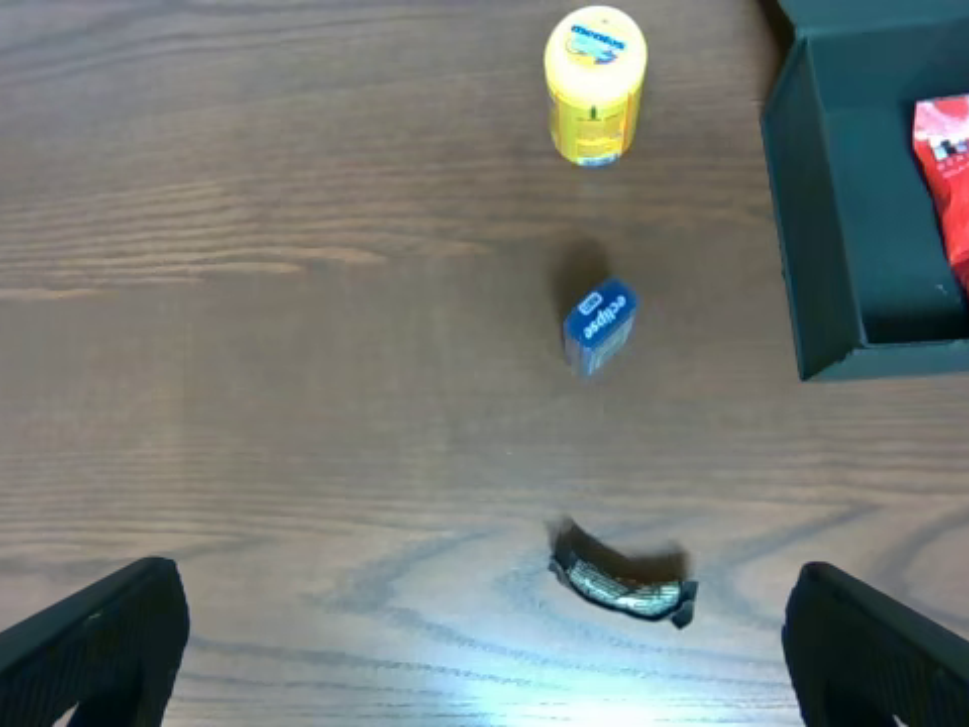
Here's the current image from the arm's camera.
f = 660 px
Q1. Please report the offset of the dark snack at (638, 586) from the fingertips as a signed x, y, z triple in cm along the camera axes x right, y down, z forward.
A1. 8.7, 8.7, 25.8

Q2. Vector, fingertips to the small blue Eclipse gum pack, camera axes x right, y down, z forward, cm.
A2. 6.3, -5.4, 24.3

